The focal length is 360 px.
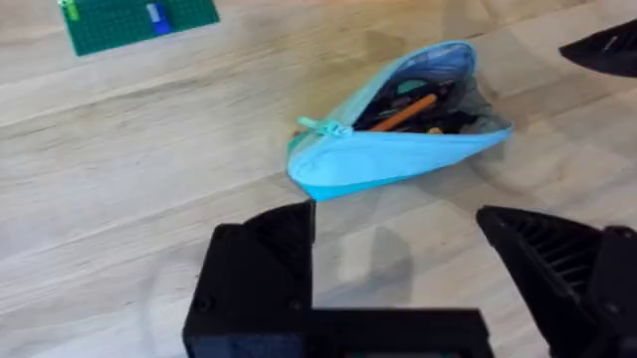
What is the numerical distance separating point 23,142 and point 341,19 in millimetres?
379

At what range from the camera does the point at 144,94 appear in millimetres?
397

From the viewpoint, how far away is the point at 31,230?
0.356 m

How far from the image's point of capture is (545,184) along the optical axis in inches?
17.51

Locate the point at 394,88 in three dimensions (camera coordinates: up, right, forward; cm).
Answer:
(10.6, 8.8, 40.6)

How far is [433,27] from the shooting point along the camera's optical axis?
470mm

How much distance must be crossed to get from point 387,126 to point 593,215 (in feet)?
0.958

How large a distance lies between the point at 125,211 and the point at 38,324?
0.127 metres

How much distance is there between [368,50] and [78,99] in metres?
0.334

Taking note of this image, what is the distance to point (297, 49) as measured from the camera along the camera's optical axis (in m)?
0.435

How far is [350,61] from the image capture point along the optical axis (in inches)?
17.41

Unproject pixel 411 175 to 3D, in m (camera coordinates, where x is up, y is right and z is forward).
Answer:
(0.008, 0.107, 0.405)

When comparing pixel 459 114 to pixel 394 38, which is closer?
pixel 459 114

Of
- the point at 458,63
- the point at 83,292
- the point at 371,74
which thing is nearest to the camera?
the point at 83,292

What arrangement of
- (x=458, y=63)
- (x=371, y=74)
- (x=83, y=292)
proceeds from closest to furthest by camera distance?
(x=83, y=292) → (x=458, y=63) → (x=371, y=74)

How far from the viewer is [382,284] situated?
0.392 meters

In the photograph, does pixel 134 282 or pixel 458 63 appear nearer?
pixel 134 282

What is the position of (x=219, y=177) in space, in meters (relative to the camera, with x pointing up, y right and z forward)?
(0.006, -0.104, 0.391)

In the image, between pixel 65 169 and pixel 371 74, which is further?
pixel 371 74

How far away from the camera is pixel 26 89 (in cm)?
38.2

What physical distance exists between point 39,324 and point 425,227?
0.400 meters

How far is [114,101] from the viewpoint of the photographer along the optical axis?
391 mm

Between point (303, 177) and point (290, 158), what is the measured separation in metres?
0.023
